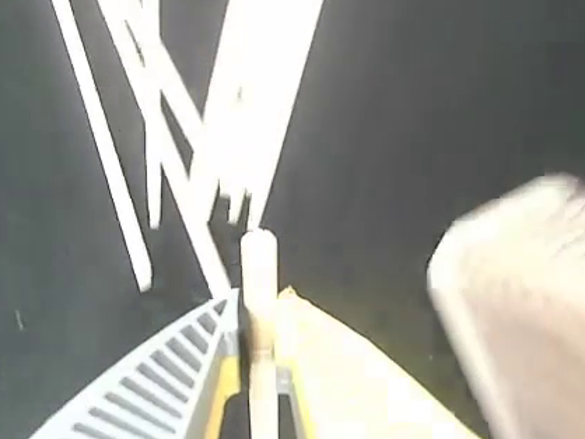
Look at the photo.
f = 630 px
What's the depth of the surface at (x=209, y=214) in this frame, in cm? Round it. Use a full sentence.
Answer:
Measured from the camera, the surface at (x=209, y=214) is 28 centimetres away.
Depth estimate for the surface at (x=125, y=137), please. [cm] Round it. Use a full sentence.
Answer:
The image puts the surface at (x=125, y=137) at a depth of 28 centimetres.
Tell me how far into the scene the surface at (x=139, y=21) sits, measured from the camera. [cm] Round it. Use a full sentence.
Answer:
Measured from the camera, the surface at (x=139, y=21) is 28 centimetres away.
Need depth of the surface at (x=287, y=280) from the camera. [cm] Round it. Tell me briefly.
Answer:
The surface at (x=287, y=280) sits 29 centimetres from the camera.
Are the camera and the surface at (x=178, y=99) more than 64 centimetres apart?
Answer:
No
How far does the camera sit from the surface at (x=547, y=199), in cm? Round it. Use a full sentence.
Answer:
Along the camera's viewing axis, the surface at (x=547, y=199) is 30 centimetres out.
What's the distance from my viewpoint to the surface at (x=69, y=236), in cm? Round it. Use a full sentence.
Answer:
From where the picture was taken, the surface at (x=69, y=236) is about 28 centimetres away.
